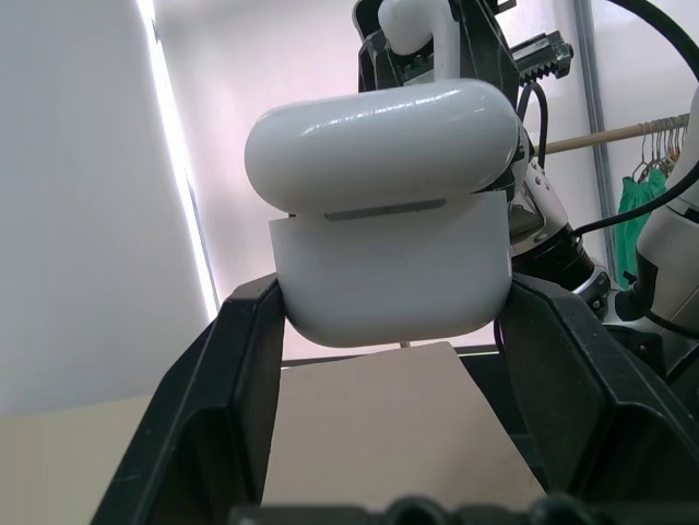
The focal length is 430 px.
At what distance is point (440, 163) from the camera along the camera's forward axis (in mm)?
73

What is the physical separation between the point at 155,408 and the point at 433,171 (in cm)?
5.8

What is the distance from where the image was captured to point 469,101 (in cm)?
7.0

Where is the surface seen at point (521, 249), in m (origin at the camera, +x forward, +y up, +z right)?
(0.313, 0.011, 0.126)

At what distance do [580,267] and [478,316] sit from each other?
28.2cm

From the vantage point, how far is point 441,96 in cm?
7.1

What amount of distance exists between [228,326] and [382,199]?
0.035 meters

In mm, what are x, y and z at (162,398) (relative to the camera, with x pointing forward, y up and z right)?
(63, -19, -27)

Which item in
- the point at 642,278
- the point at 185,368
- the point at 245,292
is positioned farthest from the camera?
the point at 642,278

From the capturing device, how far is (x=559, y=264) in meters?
0.321

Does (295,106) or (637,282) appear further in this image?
(637,282)

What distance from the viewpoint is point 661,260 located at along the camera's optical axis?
29.1cm

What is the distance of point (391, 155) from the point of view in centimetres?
7.2

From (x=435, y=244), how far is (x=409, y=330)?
0.062 ft

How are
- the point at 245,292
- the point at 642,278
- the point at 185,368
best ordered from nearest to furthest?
1. the point at 185,368
2. the point at 245,292
3. the point at 642,278

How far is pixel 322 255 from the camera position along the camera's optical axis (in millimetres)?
89

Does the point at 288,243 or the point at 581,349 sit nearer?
the point at 581,349

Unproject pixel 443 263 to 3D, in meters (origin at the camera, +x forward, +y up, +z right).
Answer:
(0.088, 0.000, 0.019)

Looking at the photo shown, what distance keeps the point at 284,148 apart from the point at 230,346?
0.033 m

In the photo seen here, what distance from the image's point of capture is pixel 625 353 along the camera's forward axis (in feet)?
0.209

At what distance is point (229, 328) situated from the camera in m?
0.072
